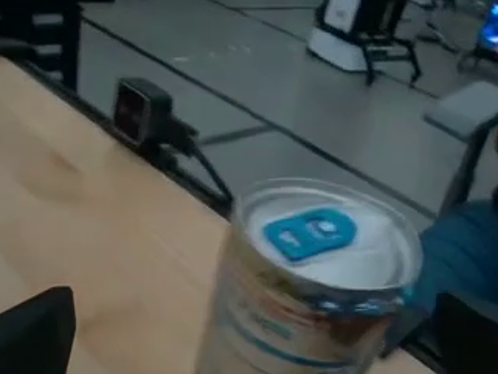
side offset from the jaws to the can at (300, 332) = right 0.01 meters
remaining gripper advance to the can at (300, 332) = 0.02 meters
